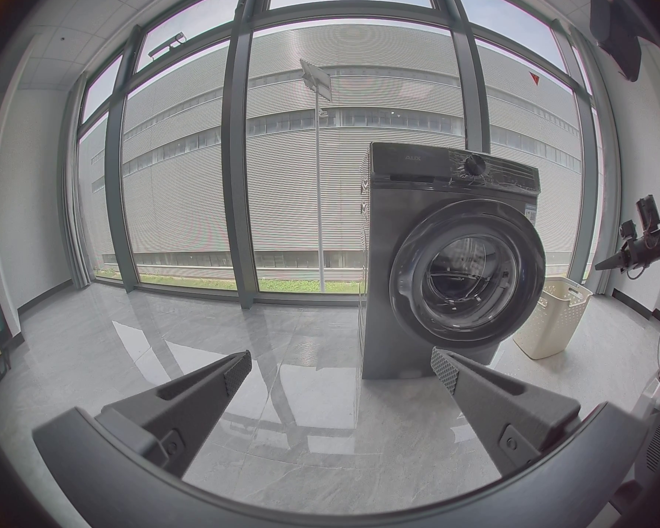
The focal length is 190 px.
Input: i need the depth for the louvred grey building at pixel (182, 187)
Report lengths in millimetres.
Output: 1148 millimeters
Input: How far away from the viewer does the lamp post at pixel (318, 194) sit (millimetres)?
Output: 1105 millimeters
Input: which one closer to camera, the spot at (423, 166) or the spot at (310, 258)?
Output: the spot at (423, 166)
